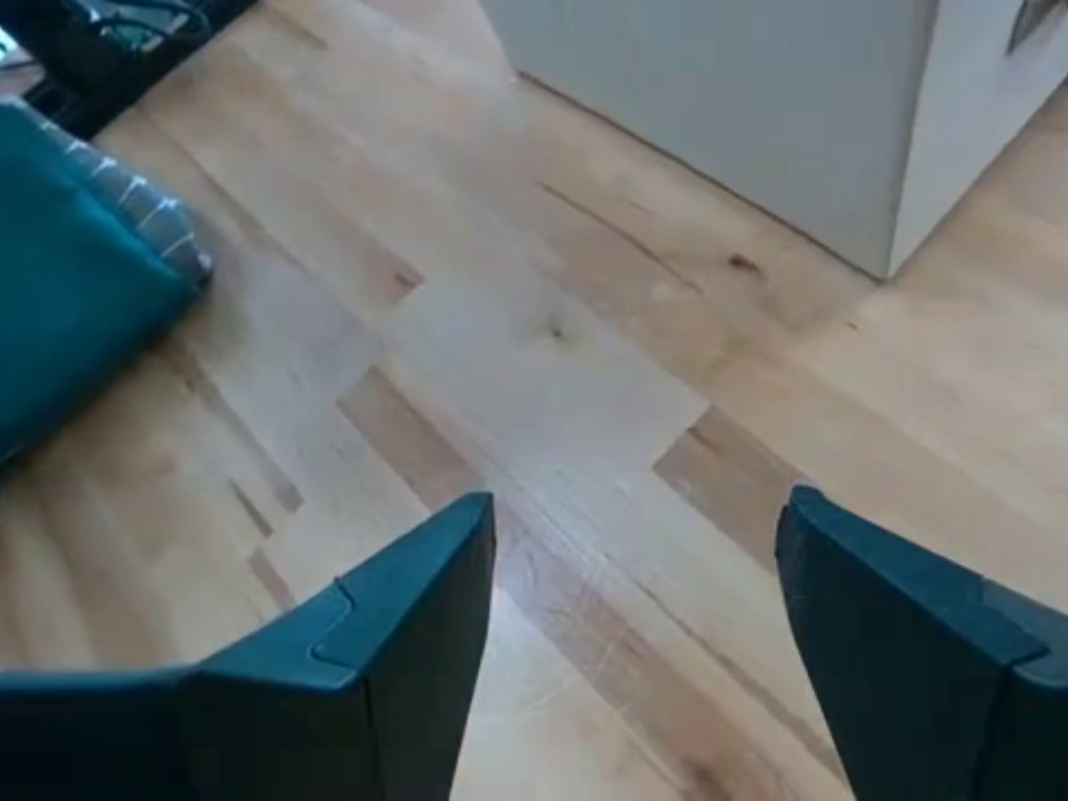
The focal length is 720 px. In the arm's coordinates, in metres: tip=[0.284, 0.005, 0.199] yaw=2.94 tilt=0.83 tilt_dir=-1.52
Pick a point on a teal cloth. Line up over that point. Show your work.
Teal cloth: at (23, 292)
Spot straight below the gripper: (734, 659)
Error right in the image ≈ -0.378 m
Error up in the image ≈ 0.198 m
Image right, in the arm's axes = (cos(yaw), sin(yaw)) = (cos(2.94), sin(2.94)) = (-0.980, 0.200)
Image up, in the arm's axes = (-sin(yaw), cos(yaw)) = (-0.200, -0.980)
Move = error right × image right + error up × image up = -0.378 × (-0.980, 0.200) + 0.198 × (-0.200, -0.980) = (0.331, -0.270) m
Goal = tip + move = (0.284, 0.005) + (0.331, -0.270) = (0.615, -0.265) m
Distance to move = √(0.331² + (-0.270)²) = 0.427 m
Lined up already (within 0.02 m)? 0.427 ≥ 0.02, so no
